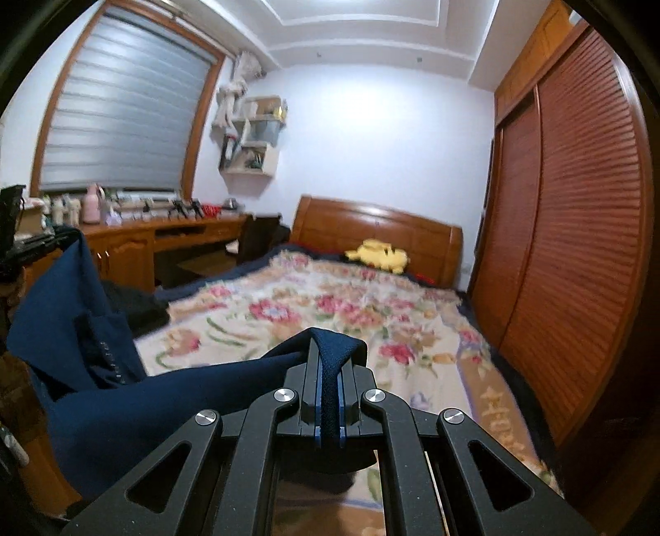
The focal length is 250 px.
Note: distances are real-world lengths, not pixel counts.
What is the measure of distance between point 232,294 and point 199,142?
165.4cm

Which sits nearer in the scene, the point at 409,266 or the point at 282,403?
the point at 282,403

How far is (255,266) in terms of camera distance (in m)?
1.347

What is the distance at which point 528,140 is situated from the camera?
74.5 centimetres

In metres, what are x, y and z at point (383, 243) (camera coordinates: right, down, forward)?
(0.387, -0.306, 1.871)

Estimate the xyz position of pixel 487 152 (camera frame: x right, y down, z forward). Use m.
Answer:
(1.245, -1.056, 1.595)

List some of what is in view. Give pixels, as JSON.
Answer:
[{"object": "jacket", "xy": [124, 412]}]

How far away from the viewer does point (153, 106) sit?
118.6 centimetres

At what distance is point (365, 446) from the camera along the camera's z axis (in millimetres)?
70

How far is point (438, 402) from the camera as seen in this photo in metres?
0.509

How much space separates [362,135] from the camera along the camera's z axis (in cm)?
183.3

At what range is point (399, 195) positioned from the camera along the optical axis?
186.5cm

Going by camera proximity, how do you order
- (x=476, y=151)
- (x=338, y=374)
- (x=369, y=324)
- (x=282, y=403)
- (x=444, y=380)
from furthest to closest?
(x=476, y=151) > (x=369, y=324) > (x=444, y=380) > (x=338, y=374) > (x=282, y=403)

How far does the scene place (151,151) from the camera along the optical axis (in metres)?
1.365

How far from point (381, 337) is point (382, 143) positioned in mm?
1652

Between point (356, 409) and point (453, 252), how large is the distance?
195.0cm

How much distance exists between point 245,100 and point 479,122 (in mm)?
2052

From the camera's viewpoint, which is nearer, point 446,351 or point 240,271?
point 446,351
